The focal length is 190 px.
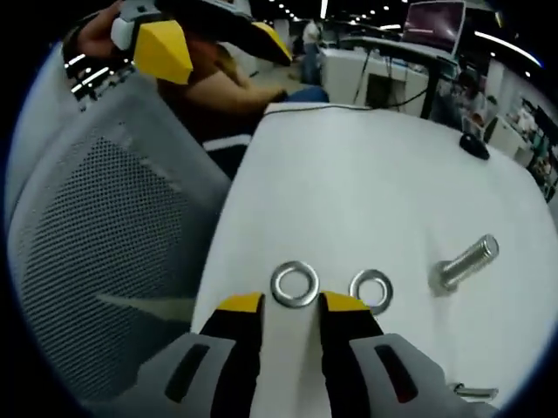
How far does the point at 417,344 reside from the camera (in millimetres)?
85

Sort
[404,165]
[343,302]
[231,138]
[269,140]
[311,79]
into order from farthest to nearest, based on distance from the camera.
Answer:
[311,79]
[231,138]
[269,140]
[404,165]
[343,302]

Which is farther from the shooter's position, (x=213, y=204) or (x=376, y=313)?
(x=213, y=204)

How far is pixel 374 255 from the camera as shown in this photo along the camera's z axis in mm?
137

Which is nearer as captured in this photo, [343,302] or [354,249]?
[343,302]

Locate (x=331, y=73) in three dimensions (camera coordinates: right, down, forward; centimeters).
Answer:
(45.0, -136.0, 138.8)

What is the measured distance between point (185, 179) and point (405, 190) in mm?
232

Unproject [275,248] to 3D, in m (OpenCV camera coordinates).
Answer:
(-0.009, 0.029, 0.149)

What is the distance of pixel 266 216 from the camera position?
169mm

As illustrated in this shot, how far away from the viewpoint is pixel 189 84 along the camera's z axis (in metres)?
0.349

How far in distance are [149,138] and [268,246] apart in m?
0.140

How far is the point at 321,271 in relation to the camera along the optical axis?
0.440 feet

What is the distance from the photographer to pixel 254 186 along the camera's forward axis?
0.194 m

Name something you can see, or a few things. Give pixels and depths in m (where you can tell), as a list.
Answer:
- white worktop (366,174): 0.193 m
- large upright steel bolt (468,262)

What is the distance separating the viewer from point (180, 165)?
0.149 m

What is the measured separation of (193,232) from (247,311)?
112 millimetres

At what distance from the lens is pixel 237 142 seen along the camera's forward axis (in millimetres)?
481

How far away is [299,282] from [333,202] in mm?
83
